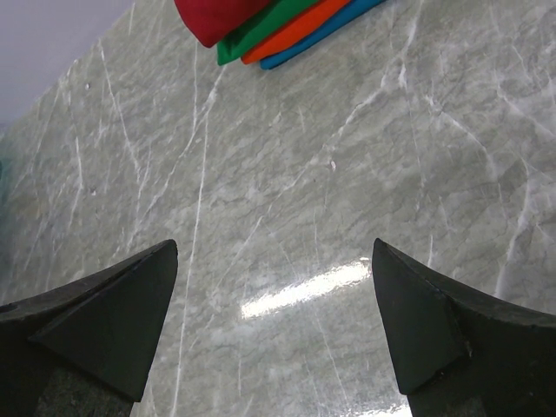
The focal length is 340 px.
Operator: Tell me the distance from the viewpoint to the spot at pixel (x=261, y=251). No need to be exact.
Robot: 317 millimeters
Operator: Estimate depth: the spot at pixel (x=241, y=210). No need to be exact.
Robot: 339 millimeters
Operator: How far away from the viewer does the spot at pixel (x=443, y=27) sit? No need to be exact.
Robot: 273 millimeters
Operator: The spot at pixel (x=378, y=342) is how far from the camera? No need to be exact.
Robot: 248 millimeters
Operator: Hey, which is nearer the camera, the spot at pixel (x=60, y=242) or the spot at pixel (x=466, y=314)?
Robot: the spot at pixel (x=466, y=314)
